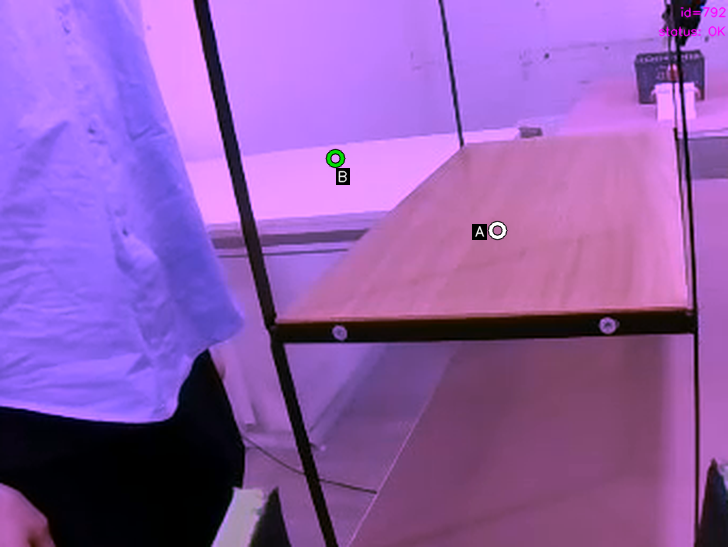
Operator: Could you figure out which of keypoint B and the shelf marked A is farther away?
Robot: keypoint B
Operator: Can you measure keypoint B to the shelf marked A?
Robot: ~120.8 centimetres
